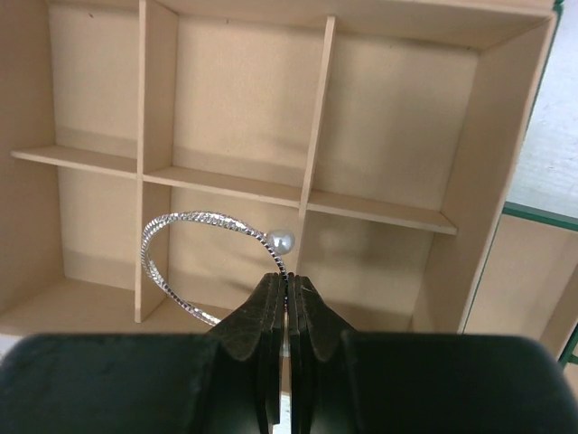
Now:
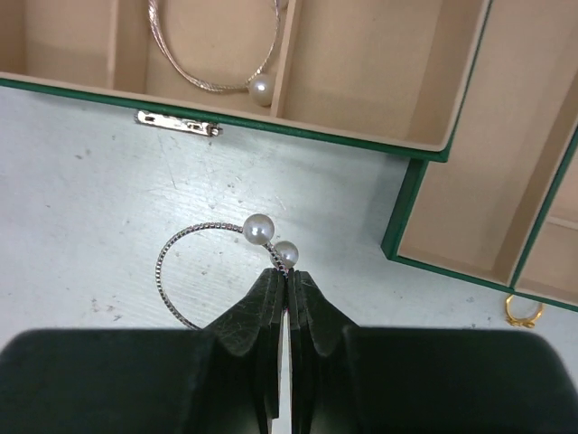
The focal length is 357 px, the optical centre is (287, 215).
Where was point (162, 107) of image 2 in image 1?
hidden
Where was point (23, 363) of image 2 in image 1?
on the gripper
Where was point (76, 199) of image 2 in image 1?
hidden
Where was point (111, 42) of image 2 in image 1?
[138, 285]
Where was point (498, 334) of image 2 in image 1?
on the gripper
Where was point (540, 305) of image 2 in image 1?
out of view
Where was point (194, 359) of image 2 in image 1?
on the gripper
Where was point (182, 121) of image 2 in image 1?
hidden
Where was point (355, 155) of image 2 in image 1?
hidden
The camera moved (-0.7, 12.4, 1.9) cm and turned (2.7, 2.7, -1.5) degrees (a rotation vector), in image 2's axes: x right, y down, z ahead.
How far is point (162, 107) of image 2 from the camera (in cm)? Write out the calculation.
Same point in image 1: hidden, so can't triangulate
Depth by eye ≈ 14.4 cm
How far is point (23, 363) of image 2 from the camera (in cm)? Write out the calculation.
Same point in image 1: it moves with the camera, so can't triangulate
Depth by eye ≈ 3.0 cm
